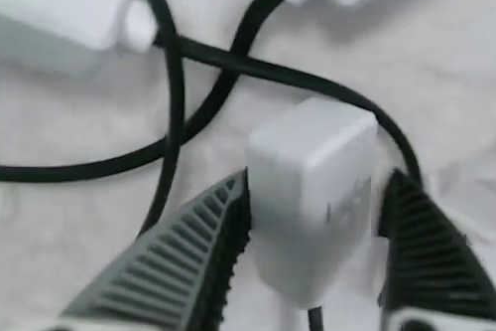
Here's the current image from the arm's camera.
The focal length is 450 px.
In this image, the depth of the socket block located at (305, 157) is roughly 10 cm.
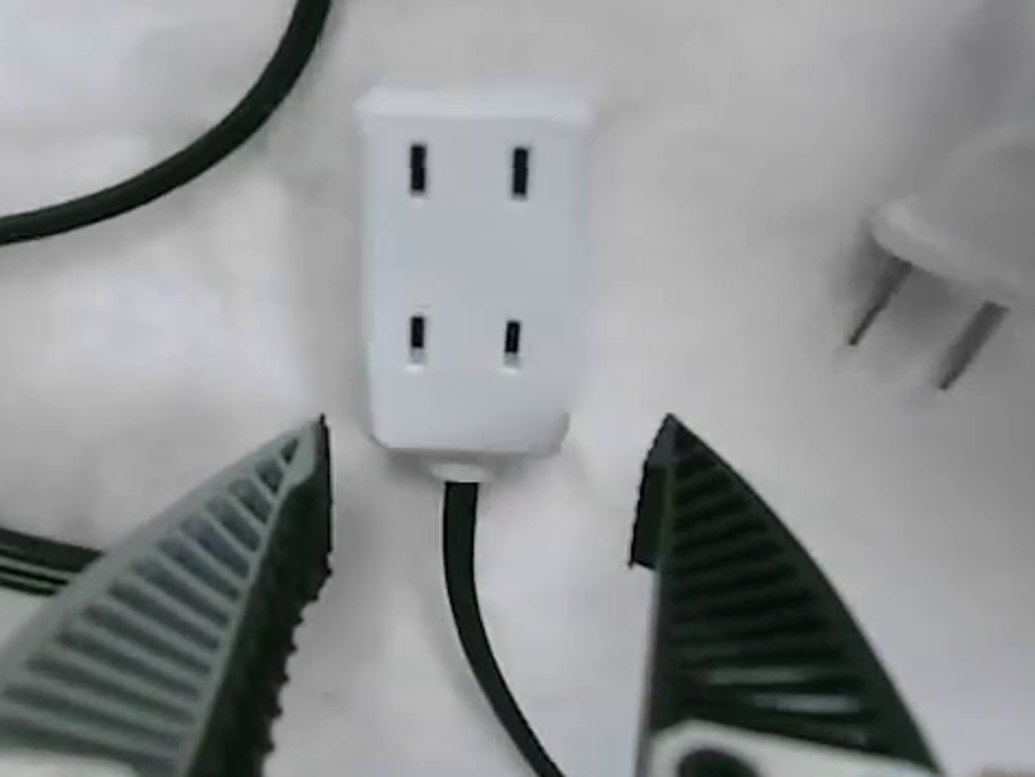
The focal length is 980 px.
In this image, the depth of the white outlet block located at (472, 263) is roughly 12 cm.
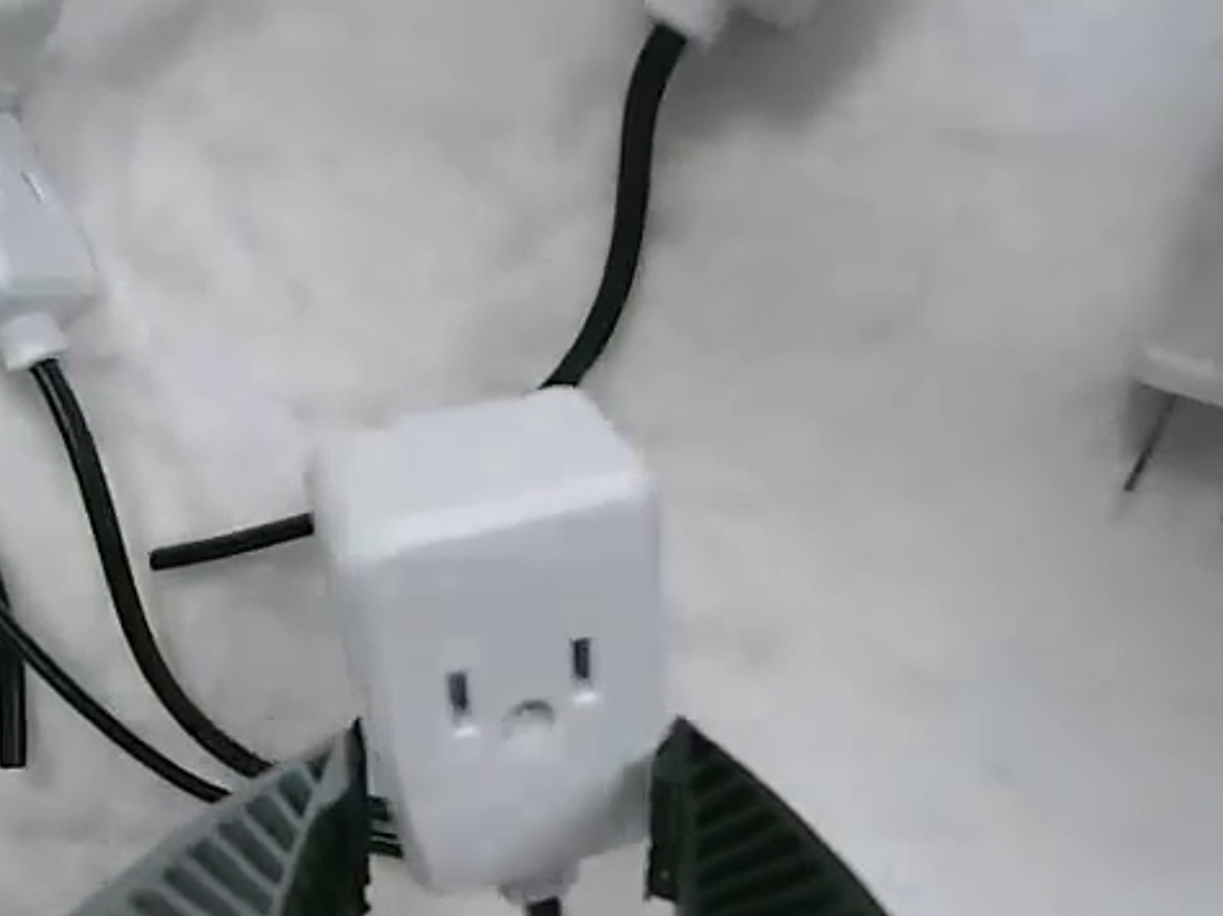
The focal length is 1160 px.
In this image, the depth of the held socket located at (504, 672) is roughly 12 cm.
